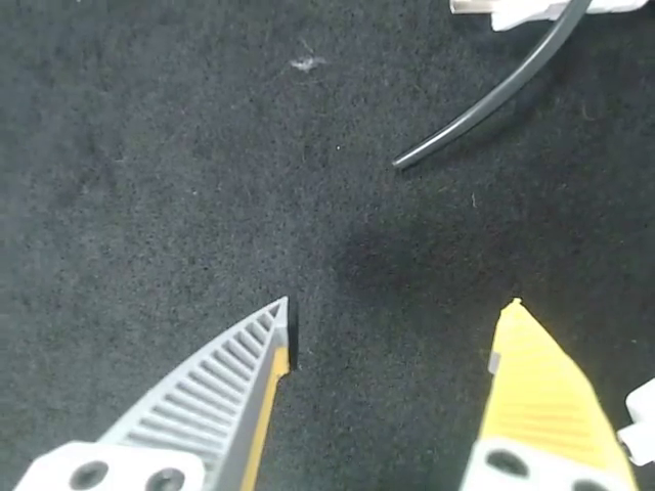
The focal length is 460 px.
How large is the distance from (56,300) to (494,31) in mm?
163

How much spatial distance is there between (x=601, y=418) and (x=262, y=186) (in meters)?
0.106

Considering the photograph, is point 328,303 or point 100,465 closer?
point 100,465

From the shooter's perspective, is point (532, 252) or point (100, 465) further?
point (532, 252)

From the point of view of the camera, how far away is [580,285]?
0.151 meters

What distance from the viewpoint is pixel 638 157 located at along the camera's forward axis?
143 mm

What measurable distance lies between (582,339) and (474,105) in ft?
0.281

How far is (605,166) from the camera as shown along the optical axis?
14.4cm

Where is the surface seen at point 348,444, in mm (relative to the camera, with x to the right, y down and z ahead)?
(11, 71, 163)

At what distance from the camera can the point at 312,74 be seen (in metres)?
0.141

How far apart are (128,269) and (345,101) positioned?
3.50 inches

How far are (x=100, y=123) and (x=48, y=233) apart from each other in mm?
41

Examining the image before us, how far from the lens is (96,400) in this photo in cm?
16.3

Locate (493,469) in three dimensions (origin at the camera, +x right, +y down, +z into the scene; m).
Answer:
(0.027, 0.034, 0.070)

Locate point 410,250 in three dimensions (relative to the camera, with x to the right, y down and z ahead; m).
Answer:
(0.030, 0.003, 0.150)

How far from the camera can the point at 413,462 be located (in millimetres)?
164

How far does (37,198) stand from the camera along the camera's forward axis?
151 millimetres

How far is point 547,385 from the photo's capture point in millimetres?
92

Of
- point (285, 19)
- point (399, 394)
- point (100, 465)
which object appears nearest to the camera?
point (100, 465)

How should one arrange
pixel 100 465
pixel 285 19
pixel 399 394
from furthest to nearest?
pixel 399 394 > pixel 285 19 > pixel 100 465

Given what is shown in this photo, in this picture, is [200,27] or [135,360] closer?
[200,27]

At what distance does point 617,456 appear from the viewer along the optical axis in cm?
7.6

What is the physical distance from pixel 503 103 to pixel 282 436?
0.128 metres
